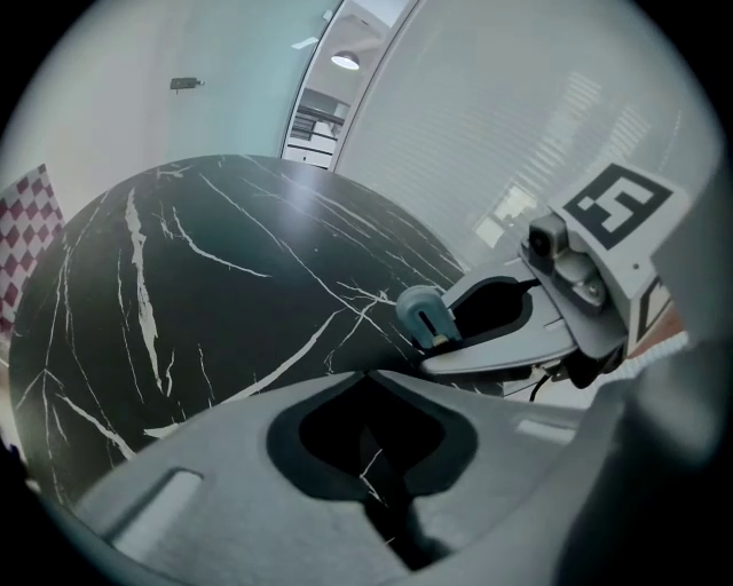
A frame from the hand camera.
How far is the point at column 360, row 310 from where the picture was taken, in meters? 0.181
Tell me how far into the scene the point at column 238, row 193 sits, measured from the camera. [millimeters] 231
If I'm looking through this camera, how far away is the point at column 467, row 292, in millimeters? 132
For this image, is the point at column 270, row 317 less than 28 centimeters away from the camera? yes
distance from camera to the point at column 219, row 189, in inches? 8.6
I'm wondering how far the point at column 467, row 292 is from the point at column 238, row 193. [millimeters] 357
